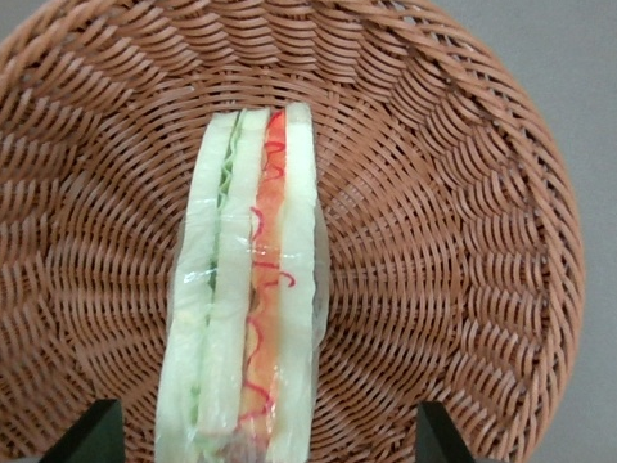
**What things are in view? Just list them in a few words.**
Wrapped sandwich, wicker basket, dark gripper fingers, grey surface

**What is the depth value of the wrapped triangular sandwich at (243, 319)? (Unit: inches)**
6.4

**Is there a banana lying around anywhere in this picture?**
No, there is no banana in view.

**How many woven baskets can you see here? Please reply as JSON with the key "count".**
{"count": 1}

